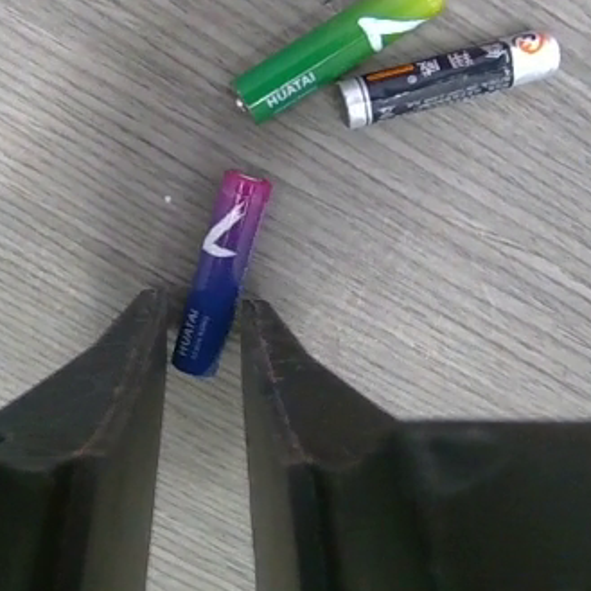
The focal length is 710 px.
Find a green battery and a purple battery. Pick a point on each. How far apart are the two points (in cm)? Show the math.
Green battery: at (394, 11), depth: about 13.0 cm
Purple battery: at (225, 250), depth: about 14.0 cm
Gap across the image: about 5.4 cm
Depth gap = 14.0 - 13.0 = 1.0 cm
Total distance = sqrt(gap across the image^2 + depth gap^2) = sqrt(5.4^2 + 1.0^2) = 5.5 cm
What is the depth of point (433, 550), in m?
0.031
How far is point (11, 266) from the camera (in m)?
0.149
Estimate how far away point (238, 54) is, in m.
0.141
